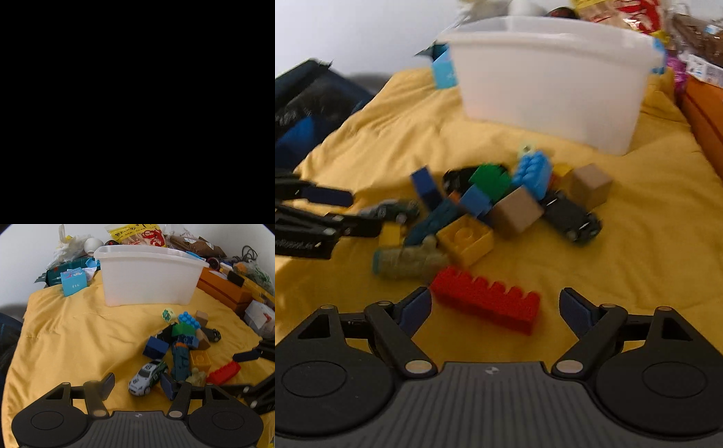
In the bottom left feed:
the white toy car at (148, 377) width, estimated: 1 in
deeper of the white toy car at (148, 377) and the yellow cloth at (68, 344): The yellow cloth
